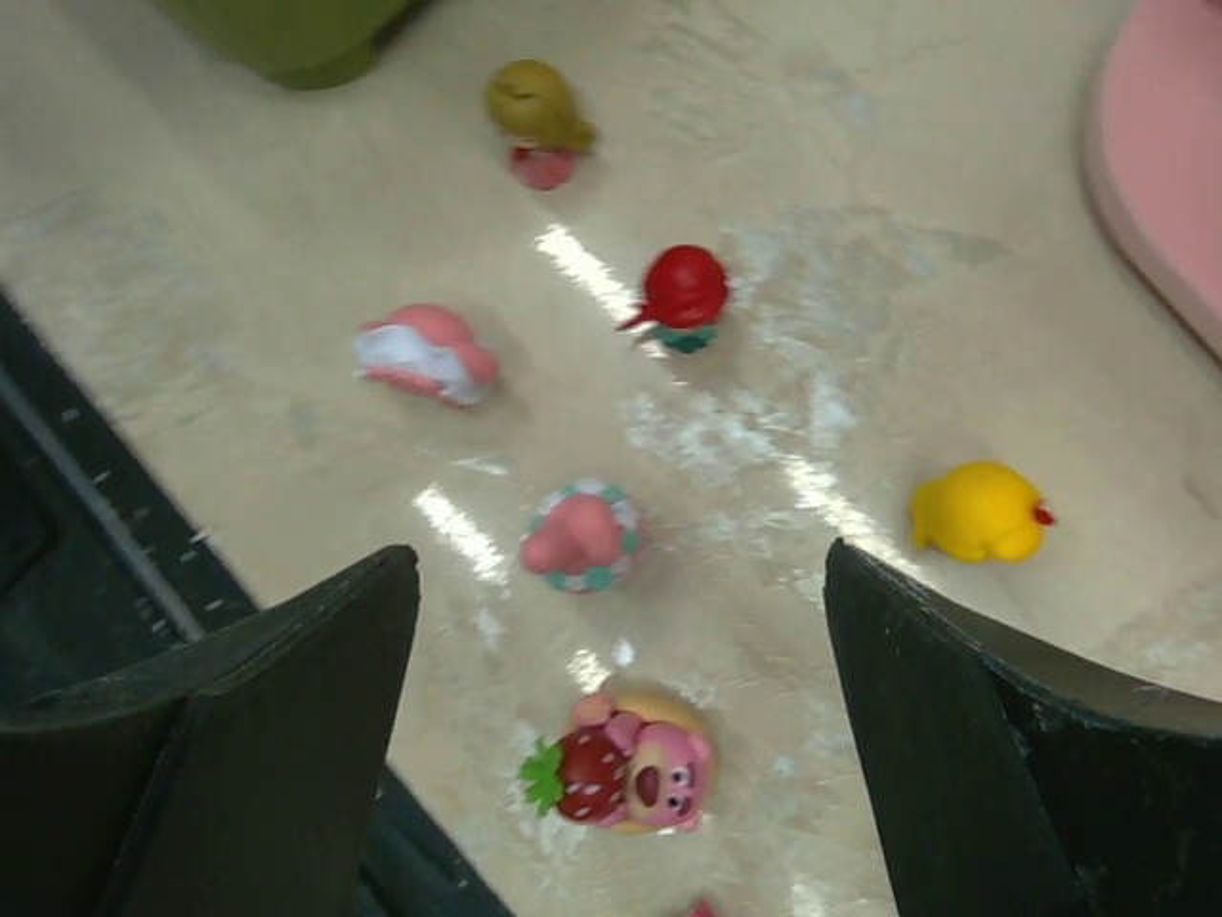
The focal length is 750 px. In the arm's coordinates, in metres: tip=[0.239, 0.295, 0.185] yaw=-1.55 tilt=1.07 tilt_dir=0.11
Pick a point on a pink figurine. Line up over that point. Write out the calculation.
Pink figurine: pixel (583, 539)
Where the gripper would land: (691, 588)
Error right in the picture ≈ -0.032 m
Error up in the picture ≈ 0.015 m
Picture right, in the arm's axes = (cos(yaw), sin(yaw)) = (cos(-1.55), sin(-1.55)) = (0.021, -1.000)
Picture up, in the arm's axes = (-sin(yaw), cos(yaw)) = (1.000, 0.021)
Move = error right × picture right + error up × picture up = -0.032 × (0.021, -1.000) + 0.015 × (1.000, 0.021) = (0.014, 0.032) m
Goal = tip + move = (0.239, 0.295) + (0.014, 0.032) = (0.253, 0.327) m
Length of the move = √(0.014² + 0.032²) = 0.035 m
Lined up already (within 0.02 m)? 0.035 ≥ 0.02, so no
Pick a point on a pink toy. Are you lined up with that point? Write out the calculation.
Pink toy: pixel (422, 352)
Where the gripper would land: (691, 588)
Error right in the picture ≈ -0.094 m
Error up in the picture ≈ 0.086 m
Picture right, in the arm's axes = (cos(yaw), sin(yaw)) = (cos(-1.55), sin(-1.55)) = (0.021, -1.000)
Picture up, in the arm's axes = (-sin(yaw), cos(yaw)) = (1.000, 0.021)
Move = error right × picture right + error up × picture up = -0.094 × (0.021, -1.000) + 0.086 × (1.000, 0.021) = (0.084, 0.096) m
Goal = tip + move = (0.239, 0.295) + (0.084, 0.096) = (0.323, 0.391) m
Length of the move = √(0.084² + 0.096²) = 0.128 m
Lined up (within 0.02 m)? 0.128 ≥ 0.02, so no
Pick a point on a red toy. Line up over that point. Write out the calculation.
Red toy: pixel (684, 281)
Where the gripper would land: (691, 588)
Error right in the picture ≈ 0.003 m
Error up in the picture ≈ 0.111 m
Picture right, in the arm's axes = (cos(yaw), sin(yaw)) = (cos(-1.55), sin(-1.55)) = (0.021, -1.000)
Picture up, in the arm's axes = (-sin(yaw), cos(yaw)) = (1.000, 0.021)
Move = error right × picture right + error up × picture up = 0.003 × (0.021, -1.000) + 0.111 × (1.000, 0.021) = (0.111, -0.001) m
Goal = tip + move = (0.239, 0.295) + (0.111, -0.001) = (0.350, 0.294) m
Length of the move = √(0.111² + (-0.001)²) = 0.111 m
Lined up already (within 0.02 m)? 0.111 ≥ 0.02, so no
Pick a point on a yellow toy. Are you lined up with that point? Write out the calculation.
Yellow toy: pixel (978, 514)
Where the gripper would land: (691, 588)
Error right in the picture ≈ 0.100 m
Error up in the picture ≈ 0.022 m
Picture right, in the arm's axes = (cos(yaw), sin(yaw)) = (cos(-1.55), sin(-1.55)) = (0.021, -1.000)
Picture up, in the arm's axes = (-sin(yaw), cos(yaw)) = (1.000, 0.021)
Move = error right × picture right + error up × picture up = 0.100 × (0.021, -1.000) + 0.022 × (1.000, 0.021) = (0.024, -0.100) m
Goal = tip + move = (0.239, 0.295) + (0.024, -0.100) = (0.263, 0.195) m
Length of the move = √(0.024² + (-0.100)²) = 0.103 m
Lined up (within 0.02 m)? 0.103 ≥ 0.02, so no
